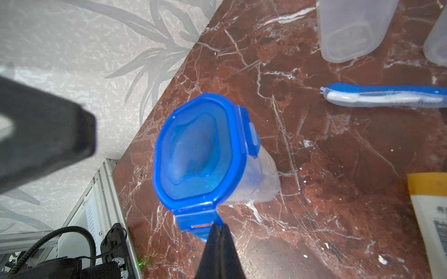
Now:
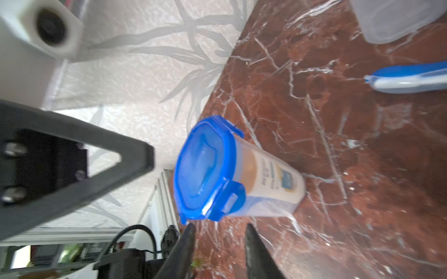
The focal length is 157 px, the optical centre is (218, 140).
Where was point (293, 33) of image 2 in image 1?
[263, 35]
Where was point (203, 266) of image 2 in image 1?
[157, 264]
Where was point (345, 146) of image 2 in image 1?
[301, 145]
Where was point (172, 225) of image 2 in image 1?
[118, 223]
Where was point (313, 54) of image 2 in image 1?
[280, 59]
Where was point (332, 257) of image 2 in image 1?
[286, 240]
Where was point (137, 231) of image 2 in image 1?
[66, 234]
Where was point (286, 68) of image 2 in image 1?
[255, 66]
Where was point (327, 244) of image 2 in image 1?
[283, 229]
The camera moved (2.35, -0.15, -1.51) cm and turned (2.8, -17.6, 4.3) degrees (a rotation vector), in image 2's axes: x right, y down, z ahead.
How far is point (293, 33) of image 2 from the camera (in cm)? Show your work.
Same point in image 1: (263, 35)
Lens distortion: small, but non-square pixels can throw off triangulation
Estimated depth ≈ 29.2 cm
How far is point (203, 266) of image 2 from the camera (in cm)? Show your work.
Same point in image 1: (157, 264)
Lens distortion: small, but non-square pixels can throw off triangulation
Estimated depth ≈ 29.9 cm
